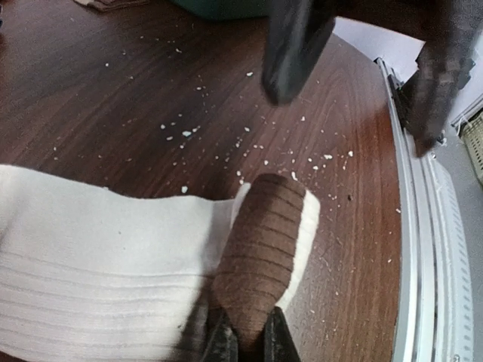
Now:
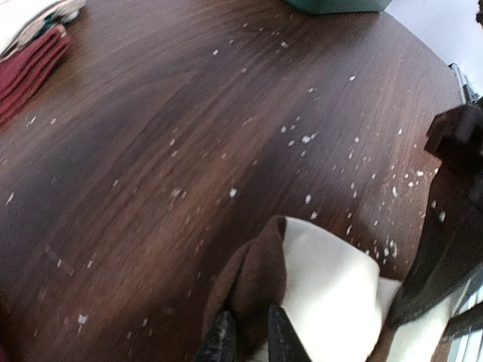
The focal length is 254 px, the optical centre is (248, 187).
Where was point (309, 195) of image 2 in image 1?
[185, 186]
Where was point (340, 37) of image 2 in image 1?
[243, 39]
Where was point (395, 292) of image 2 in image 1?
moved
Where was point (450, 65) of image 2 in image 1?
[375, 60]
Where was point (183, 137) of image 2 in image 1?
[65, 143]
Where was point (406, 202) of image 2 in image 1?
[309, 186]
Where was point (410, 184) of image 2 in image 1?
[317, 167]
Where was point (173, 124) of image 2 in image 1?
[58, 132]
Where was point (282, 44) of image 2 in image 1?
[176, 50]
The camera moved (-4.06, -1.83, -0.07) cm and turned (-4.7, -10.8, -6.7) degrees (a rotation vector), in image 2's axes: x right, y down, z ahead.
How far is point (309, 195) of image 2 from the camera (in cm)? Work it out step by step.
In image 1: (185, 186)
Lens distortion: small
With the camera's turn undone = (185, 186) rotated by (4.7, 10.8, 6.7) degrees = (236, 161)
Disparity in x = 236 - 309 = -73 px
Pixels from centre = 236 - 248 = -12 px
Depth = (focal length * move right - pixels from centre * move ahead) / disparity = (254 * (-4.06) - (-12) * (-0.07)) / (-73) = (-1031.24 - 0.84) / (-73) = -1032.08 / (-73) = 14.1 cm
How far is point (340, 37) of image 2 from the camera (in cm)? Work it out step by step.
In image 1: (243, 39)
Lens distortion: too large to triangulate
Depth by eye ~ 23.5 cm
